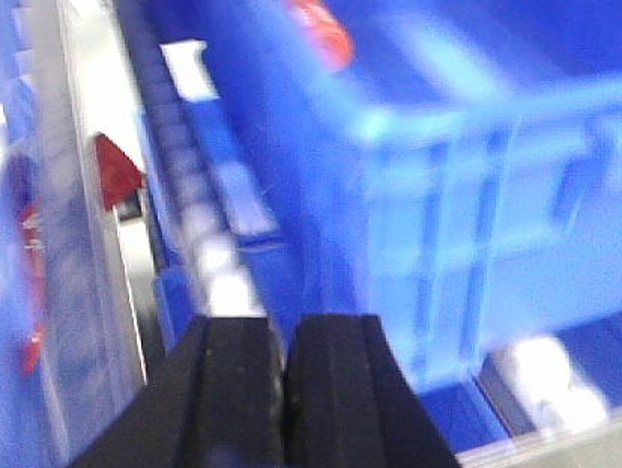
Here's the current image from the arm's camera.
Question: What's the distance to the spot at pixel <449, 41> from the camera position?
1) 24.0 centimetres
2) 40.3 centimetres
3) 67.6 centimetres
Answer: 3) 67.6 centimetres

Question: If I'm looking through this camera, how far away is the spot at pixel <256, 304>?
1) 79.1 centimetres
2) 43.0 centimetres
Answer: 2) 43.0 centimetres

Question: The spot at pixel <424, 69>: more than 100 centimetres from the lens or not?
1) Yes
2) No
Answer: 2) No

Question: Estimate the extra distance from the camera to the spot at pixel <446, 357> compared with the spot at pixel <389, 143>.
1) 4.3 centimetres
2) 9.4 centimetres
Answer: 2) 9.4 centimetres

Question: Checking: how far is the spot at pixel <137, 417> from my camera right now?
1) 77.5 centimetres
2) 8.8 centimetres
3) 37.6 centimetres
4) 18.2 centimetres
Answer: 2) 8.8 centimetres

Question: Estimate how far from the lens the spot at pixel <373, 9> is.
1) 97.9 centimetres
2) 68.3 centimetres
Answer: 2) 68.3 centimetres

